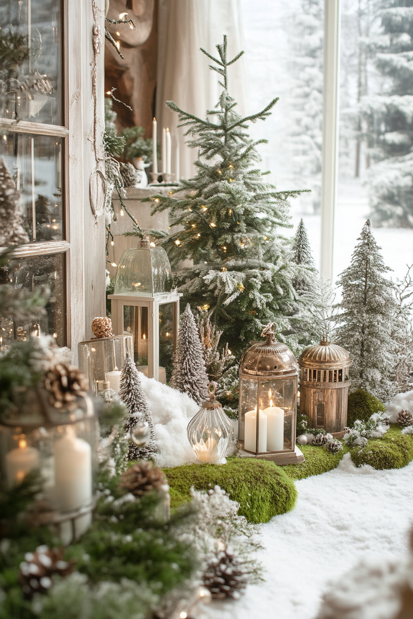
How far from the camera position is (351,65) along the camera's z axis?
126 inches

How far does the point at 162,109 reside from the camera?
358 cm

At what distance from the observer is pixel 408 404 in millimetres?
2273

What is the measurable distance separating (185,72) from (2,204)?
8.25 feet

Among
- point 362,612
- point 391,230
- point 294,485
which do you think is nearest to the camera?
point 362,612

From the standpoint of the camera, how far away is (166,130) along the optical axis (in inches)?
113

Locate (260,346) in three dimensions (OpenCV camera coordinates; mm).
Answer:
(184, 127, 1822)

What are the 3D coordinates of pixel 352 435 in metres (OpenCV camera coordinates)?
(0.55, 0.48, 2.02)

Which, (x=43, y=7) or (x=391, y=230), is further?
(x=391, y=230)

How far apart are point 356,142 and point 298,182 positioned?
1.42 feet

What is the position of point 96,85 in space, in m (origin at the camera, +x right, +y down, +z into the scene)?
(-0.40, -0.81, 1.92)

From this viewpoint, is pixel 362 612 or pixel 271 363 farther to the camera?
pixel 271 363

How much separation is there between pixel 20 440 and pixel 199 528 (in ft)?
1.86

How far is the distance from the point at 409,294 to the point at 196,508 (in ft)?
5.98

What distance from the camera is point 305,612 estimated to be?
1084 mm

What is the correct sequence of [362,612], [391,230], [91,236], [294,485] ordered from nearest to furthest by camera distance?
[362,612] < [294,485] < [91,236] < [391,230]

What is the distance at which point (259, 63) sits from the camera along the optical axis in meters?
3.41

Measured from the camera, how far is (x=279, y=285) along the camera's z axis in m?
2.35

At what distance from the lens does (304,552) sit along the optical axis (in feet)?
4.47

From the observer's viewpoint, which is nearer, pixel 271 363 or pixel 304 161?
pixel 271 363

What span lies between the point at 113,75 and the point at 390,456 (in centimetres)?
270

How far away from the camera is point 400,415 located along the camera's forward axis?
2.20 m

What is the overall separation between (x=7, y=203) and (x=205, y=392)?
1.13 metres
